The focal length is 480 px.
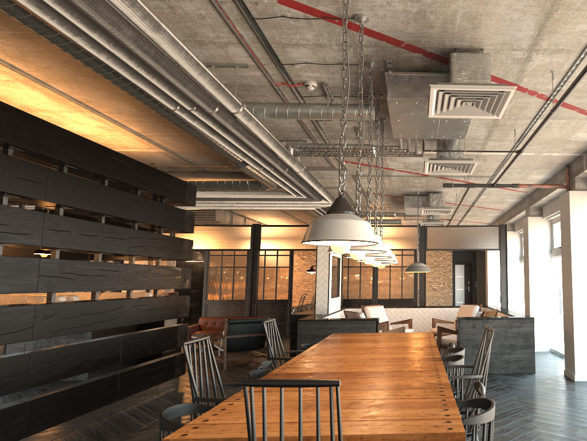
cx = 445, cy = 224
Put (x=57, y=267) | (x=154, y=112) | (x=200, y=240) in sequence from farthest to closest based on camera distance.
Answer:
(x=200, y=240) → (x=154, y=112) → (x=57, y=267)

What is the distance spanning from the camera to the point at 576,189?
274 inches

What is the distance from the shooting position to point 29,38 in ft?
11.1

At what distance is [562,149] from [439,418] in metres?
4.90

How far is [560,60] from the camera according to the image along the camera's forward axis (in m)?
3.77

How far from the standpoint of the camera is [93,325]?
15.3 feet

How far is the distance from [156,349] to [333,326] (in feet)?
7.41

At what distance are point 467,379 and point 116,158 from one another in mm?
5057

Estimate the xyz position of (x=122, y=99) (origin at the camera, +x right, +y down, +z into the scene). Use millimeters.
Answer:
(-3046, -1192, 4508)

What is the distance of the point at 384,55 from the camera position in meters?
3.67

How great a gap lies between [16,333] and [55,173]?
1.37 meters

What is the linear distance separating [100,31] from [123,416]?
4111 millimetres

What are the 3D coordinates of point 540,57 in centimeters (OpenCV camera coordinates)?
(74, -131, 371)

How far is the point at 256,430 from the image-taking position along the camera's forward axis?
1893mm

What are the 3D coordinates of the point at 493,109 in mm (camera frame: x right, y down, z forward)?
(386, -913, 3780)

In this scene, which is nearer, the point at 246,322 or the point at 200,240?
the point at 246,322

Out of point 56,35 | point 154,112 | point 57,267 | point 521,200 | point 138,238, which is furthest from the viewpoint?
point 521,200

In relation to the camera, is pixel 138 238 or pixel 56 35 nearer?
pixel 56 35

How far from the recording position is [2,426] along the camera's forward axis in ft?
11.9

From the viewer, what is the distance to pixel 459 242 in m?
11.6

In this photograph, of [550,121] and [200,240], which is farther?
[200,240]

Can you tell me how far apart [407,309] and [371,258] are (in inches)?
283

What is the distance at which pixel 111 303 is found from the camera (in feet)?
16.2
